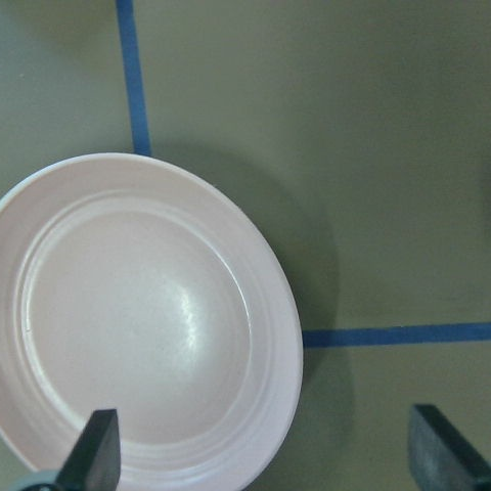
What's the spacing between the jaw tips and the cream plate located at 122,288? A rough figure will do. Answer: I'd put it at 0.14 meters.
